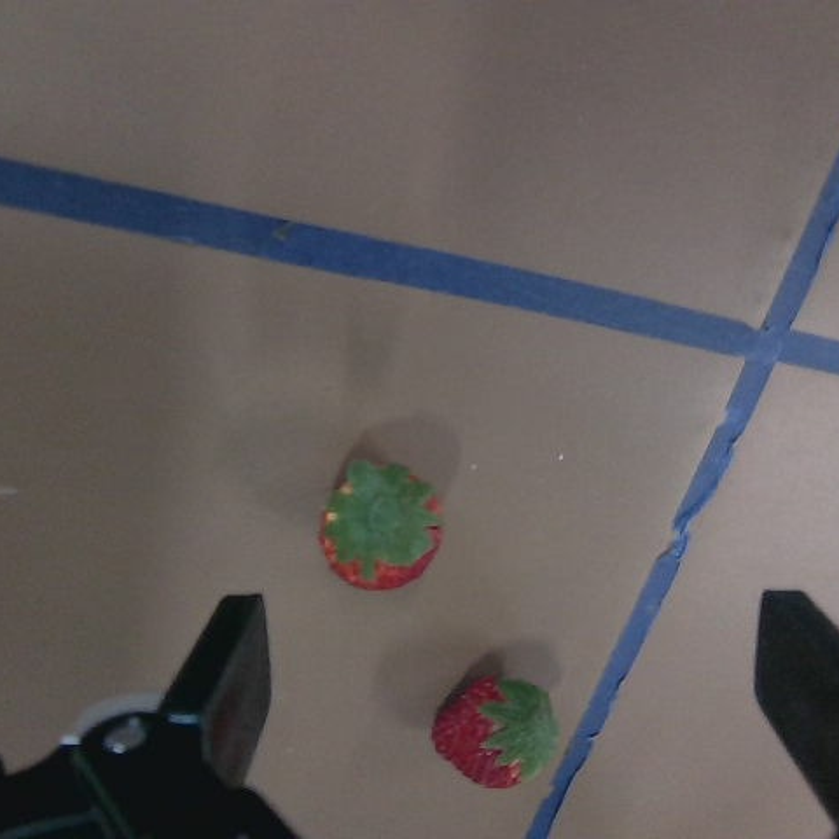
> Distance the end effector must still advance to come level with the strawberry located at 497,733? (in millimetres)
approximately 66 mm
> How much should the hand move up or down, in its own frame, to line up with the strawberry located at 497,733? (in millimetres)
down: 69 mm
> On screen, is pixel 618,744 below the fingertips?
yes
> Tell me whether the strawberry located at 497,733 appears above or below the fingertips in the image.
below
